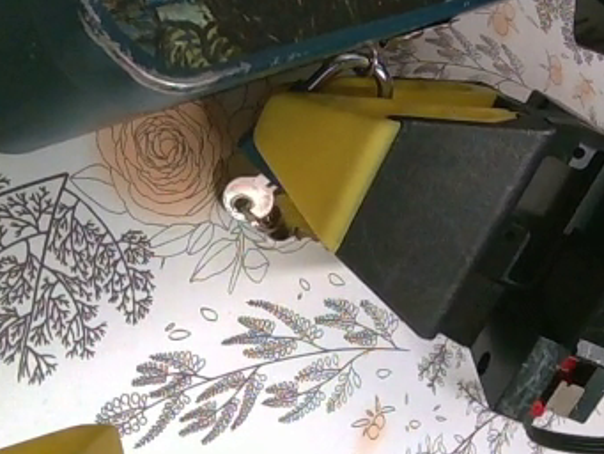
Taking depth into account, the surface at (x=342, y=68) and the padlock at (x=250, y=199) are 4.5cm apart.
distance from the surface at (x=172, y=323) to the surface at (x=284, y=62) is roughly 9.0cm
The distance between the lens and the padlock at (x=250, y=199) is 19.6cm.
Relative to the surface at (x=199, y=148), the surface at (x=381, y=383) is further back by 3.6cm.
